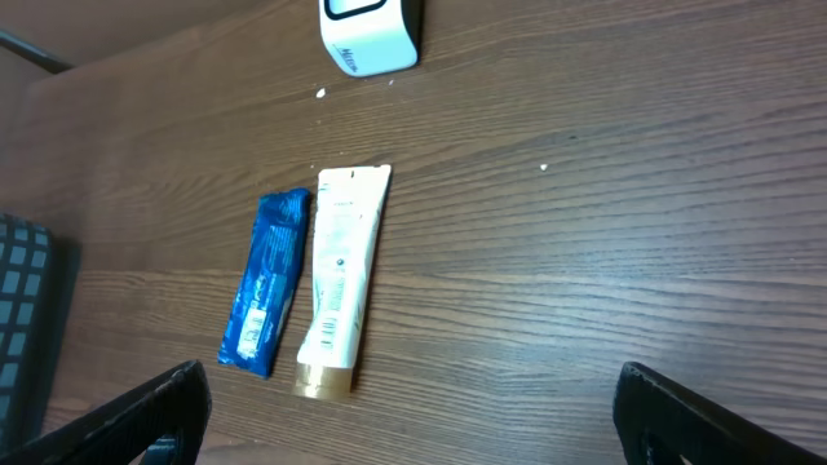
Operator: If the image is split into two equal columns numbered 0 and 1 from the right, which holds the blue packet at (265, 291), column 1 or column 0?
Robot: Column 1
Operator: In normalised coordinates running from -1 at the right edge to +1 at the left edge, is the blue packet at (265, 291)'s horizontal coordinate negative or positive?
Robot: Positive
